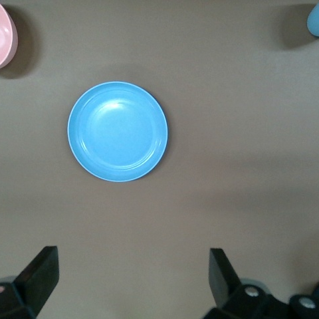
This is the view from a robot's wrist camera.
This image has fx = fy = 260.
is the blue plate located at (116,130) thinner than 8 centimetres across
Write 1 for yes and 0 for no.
0
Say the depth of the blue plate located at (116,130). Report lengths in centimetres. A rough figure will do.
52 centimetres
